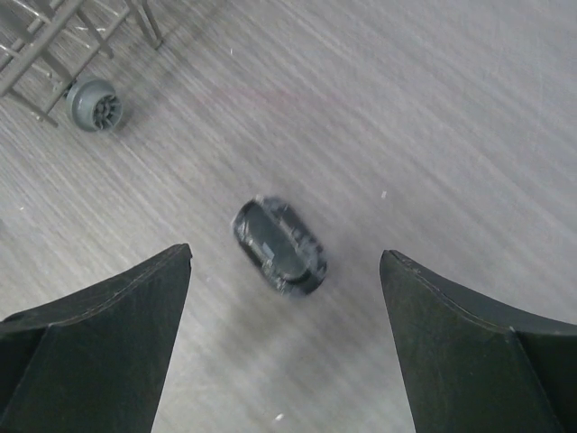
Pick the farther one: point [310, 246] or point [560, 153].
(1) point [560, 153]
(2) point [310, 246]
(1)
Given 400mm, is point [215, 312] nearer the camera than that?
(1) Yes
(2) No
(1)
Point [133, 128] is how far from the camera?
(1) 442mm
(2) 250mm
(2)
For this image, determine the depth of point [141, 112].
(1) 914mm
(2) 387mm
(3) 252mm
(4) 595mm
(3)
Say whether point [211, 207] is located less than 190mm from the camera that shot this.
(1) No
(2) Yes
(1)
